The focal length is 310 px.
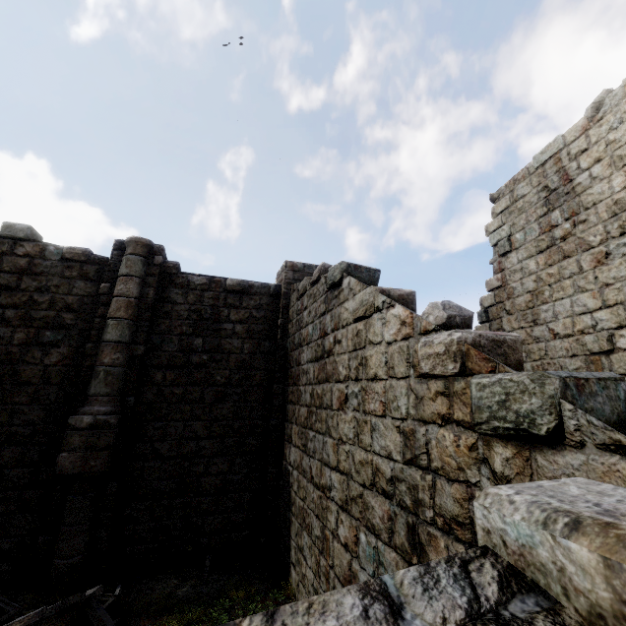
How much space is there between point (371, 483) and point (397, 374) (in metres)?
1.52

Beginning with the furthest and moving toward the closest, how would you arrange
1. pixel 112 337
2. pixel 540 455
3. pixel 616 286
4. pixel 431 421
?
1. pixel 112 337
2. pixel 616 286
3. pixel 431 421
4. pixel 540 455

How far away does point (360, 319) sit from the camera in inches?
197

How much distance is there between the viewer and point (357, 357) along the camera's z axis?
16.4ft

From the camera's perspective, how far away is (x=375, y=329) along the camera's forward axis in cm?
458

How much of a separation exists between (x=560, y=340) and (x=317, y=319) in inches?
209

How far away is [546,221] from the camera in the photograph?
291 inches

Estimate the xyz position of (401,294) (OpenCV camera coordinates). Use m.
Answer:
(1.38, -0.28, 4.91)

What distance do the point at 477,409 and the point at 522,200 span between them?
7.77 meters

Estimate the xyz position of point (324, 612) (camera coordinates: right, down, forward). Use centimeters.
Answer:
(3, 81, 85)

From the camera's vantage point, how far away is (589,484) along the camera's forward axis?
1246mm

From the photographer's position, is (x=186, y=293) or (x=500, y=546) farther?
(x=186, y=293)

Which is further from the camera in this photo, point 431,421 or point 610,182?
point 610,182

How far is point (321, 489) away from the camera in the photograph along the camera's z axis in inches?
222

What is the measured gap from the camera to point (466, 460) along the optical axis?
9.20ft

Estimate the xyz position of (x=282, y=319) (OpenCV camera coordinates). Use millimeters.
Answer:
(-935, 208, 9889)

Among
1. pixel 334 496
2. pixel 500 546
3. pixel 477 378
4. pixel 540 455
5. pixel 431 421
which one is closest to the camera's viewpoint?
pixel 500 546

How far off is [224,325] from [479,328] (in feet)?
25.0

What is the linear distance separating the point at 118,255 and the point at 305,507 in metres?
8.11

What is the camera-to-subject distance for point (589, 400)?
2246mm

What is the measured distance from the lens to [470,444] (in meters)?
2.78

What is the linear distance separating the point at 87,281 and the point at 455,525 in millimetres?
9995

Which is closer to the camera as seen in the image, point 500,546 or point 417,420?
point 500,546
